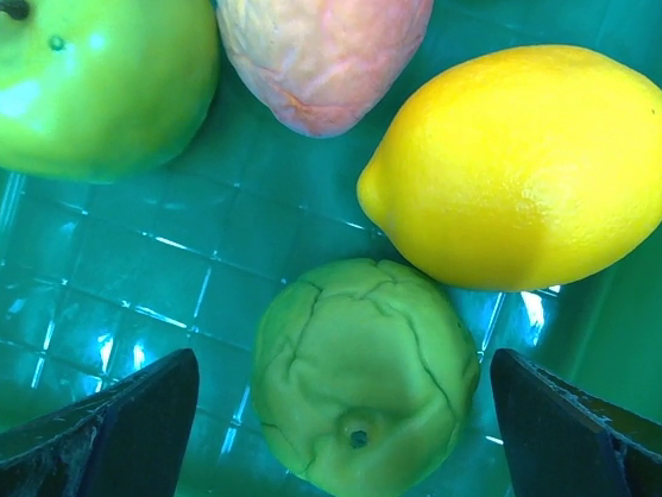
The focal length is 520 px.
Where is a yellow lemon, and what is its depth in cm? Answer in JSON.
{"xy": [525, 162], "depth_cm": 12.2}
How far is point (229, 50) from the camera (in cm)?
14.5
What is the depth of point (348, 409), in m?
0.123
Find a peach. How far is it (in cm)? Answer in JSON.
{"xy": [325, 52], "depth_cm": 12.9}
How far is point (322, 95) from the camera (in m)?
0.136
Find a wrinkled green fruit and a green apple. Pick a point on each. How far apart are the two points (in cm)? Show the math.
Wrinkled green fruit: pixel (364, 375), depth ≈ 12.2 cm
Green apple: pixel (57, 77), depth ≈ 11.7 cm
Difference in the image plane ≈ 9.9 cm
Depth difference = 12.2 − 11.7 = 0.5 cm
Total distance = √(difference in the image plane² + depth difference²) = √(9.9² + 0.5²) = 9.9 cm
